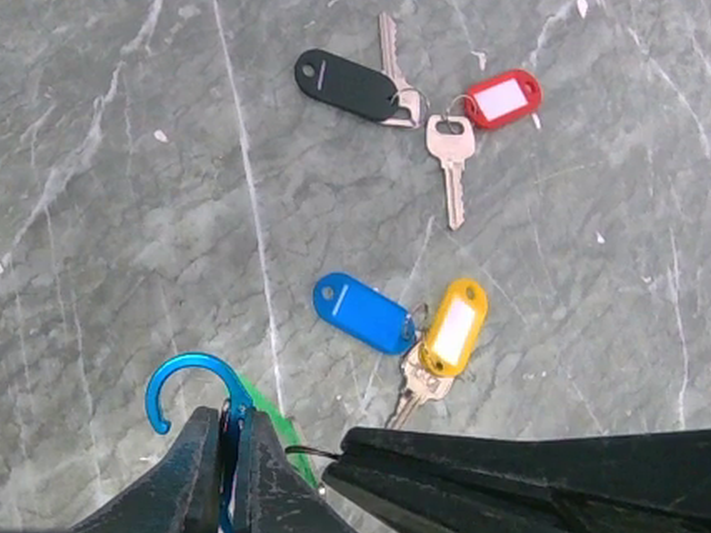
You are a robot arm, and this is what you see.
If the red-tagged key at (510, 95) is dragged toward the black-tagged key at (328, 79), which side of the red-tagged key at (510, 95) trails, right or left?
Right.
If the red-tagged key at (510, 95) tows the blue-tagged key at (348, 303) behind it, which way is the pair heading in the image, left or right?
Right.
If the robot visits the black-tagged key at (328, 79) first and then the yellow tag at (448, 345), which way does it travel between them, left or right?
Right.
Turn the image a quarter turn counterclockwise. Which of the black-tagged key at (328, 79) or the yellow tag at (448, 345) would then be further left?
The black-tagged key.
